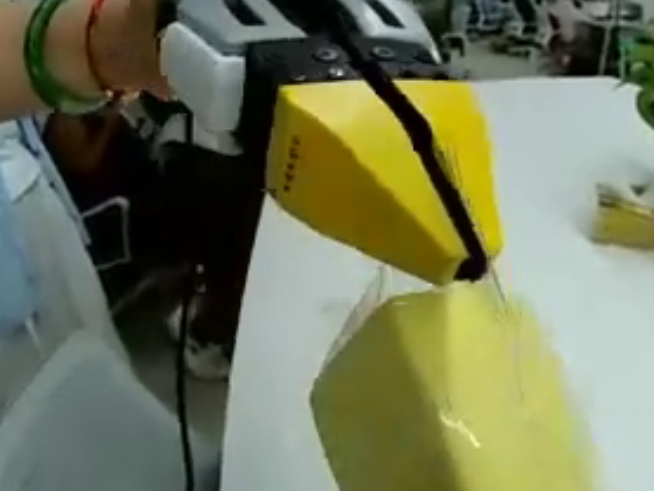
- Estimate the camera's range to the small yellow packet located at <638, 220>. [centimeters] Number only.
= 53.6
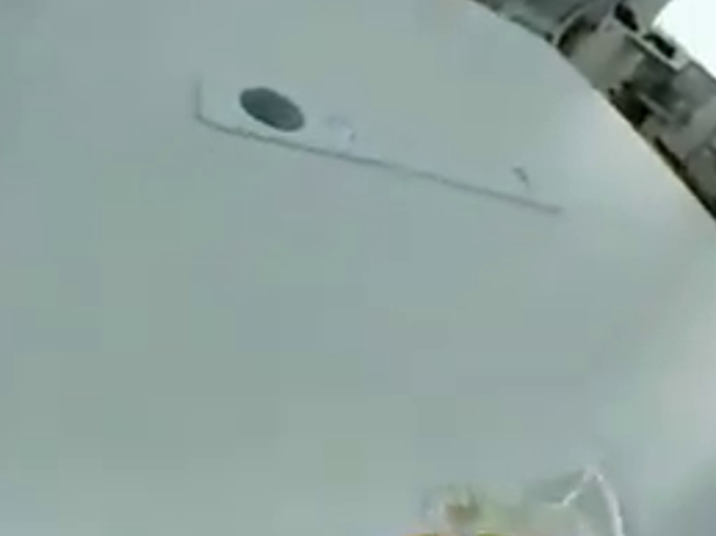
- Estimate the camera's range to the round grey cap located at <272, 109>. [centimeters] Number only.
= 33.6
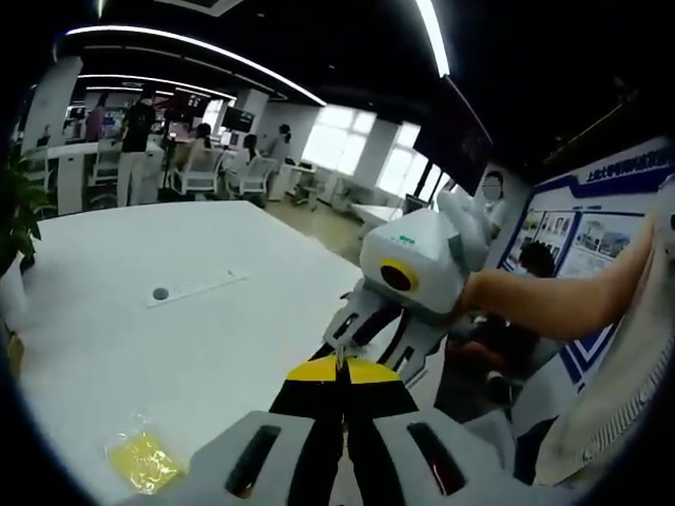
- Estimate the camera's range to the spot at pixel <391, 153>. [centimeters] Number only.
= 465.8
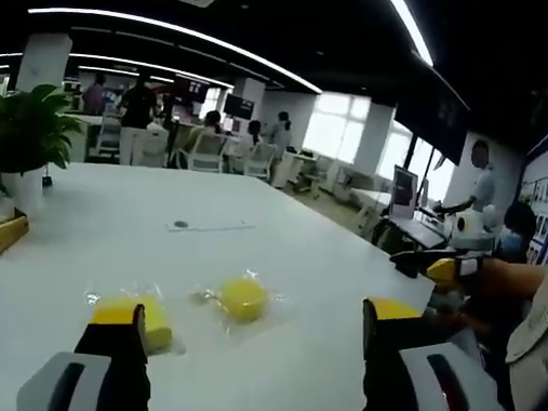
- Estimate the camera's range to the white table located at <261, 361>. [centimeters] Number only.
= 28.4
